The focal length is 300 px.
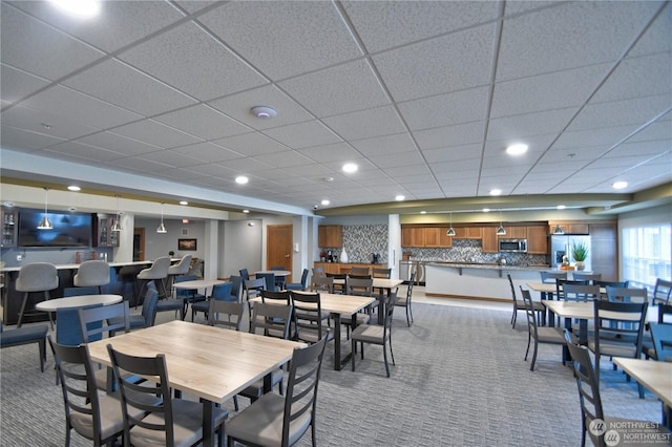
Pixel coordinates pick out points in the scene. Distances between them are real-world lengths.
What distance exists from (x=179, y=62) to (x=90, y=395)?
1927 mm

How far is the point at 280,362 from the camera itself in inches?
76.9

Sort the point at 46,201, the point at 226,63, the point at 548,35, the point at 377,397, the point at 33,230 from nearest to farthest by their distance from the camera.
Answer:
the point at 548,35, the point at 226,63, the point at 377,397, the point at 46,201, the point at 33,230

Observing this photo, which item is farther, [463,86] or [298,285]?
[298,285]

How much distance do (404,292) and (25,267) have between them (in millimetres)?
8383

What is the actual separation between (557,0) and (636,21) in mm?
444

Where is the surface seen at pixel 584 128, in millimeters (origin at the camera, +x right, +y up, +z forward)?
(2198, 841, 2648)

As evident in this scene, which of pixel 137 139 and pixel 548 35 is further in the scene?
pixel 137 139

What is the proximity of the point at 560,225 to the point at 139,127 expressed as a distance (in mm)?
9614

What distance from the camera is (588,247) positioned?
7871mm

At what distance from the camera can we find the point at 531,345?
4.39 m

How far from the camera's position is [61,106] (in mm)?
2252

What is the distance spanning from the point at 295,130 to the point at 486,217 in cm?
819

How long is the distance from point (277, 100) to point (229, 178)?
3010mm

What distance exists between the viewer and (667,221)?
5742 mm

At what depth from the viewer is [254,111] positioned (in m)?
2.32

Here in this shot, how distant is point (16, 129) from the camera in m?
2.70

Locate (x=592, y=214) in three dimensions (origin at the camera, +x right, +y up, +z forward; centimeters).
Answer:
(672, 23, 783)

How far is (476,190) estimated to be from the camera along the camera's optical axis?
607 centimetres

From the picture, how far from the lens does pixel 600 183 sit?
509 cm

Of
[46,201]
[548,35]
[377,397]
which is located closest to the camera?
[548,35]

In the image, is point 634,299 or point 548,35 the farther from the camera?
point 634,299

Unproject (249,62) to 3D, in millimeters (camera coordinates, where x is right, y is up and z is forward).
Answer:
(-490, 911, 1691)
